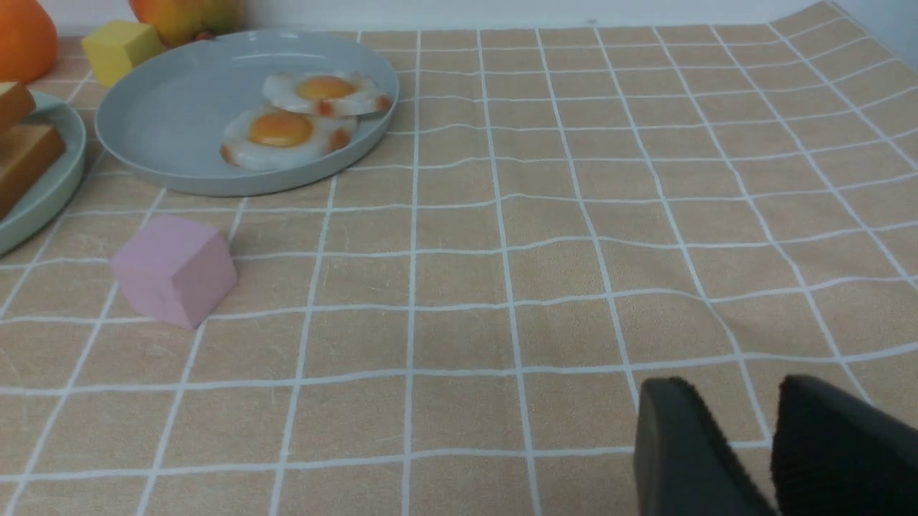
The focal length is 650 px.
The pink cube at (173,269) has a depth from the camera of 28 cm.
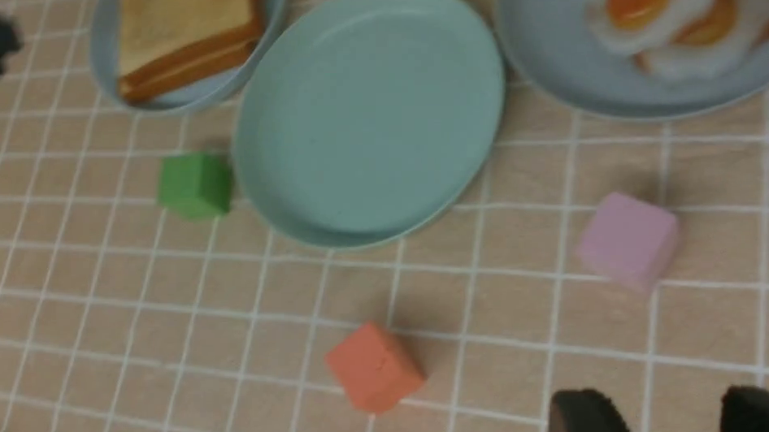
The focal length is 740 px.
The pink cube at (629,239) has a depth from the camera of 35 cm.
